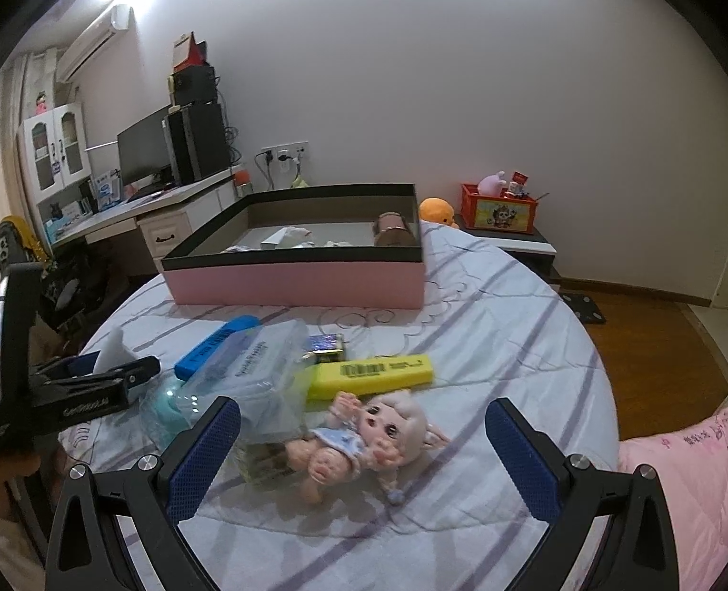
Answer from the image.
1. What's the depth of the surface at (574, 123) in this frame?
Around 98.6 centimetres.
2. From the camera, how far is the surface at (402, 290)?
Depth: 24.8 centimetres.
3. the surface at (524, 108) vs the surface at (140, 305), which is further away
It's the surface at (524, 108).
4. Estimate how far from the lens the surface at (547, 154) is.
I'd estimate 111.5 centimetres.
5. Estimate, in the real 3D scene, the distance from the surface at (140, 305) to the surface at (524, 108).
Estimated: 154.6 centimetres.
